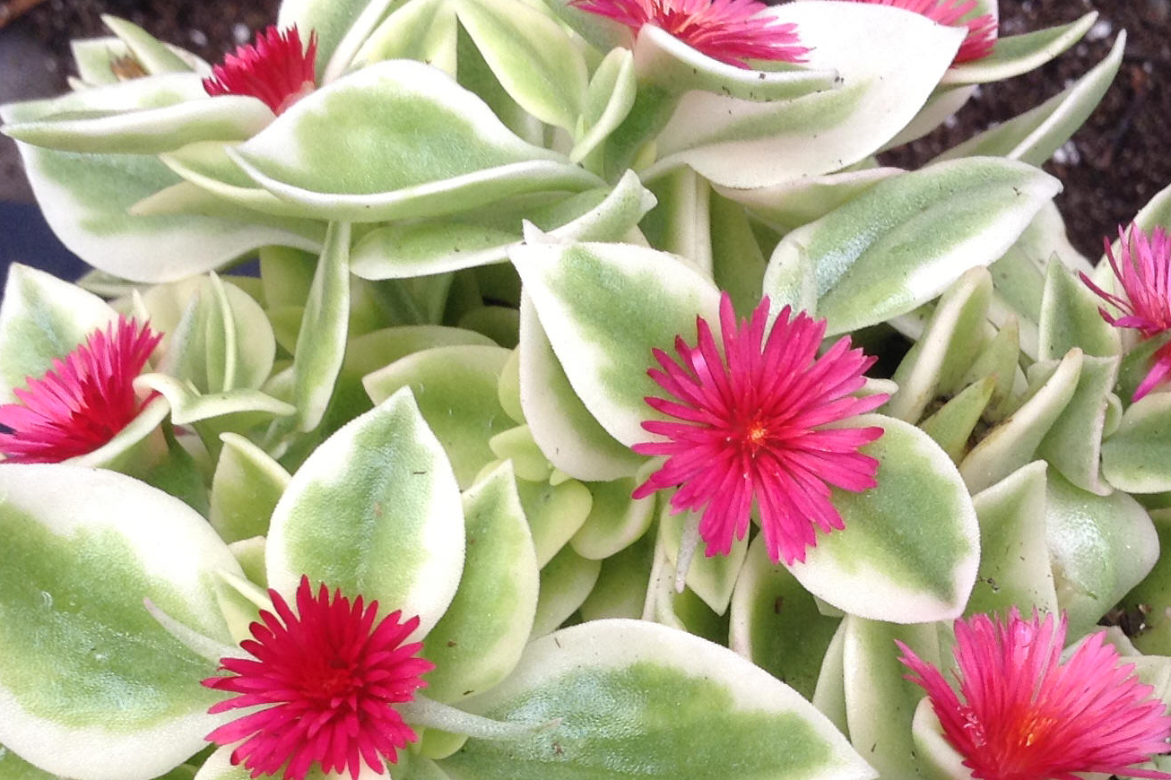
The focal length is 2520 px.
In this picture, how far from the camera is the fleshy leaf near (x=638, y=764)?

It's roughly 10.6in from the lens.

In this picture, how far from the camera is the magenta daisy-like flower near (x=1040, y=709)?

It's roughly 9.9in from the lens.

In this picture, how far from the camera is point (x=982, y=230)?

It's roughly 11.3in from the lens.

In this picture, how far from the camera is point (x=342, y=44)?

It's roughly 12.1in from the lens.

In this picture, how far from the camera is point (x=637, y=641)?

It's roughly 10.6in from the lens.

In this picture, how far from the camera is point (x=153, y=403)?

It's roughly 11.2in from the lens.

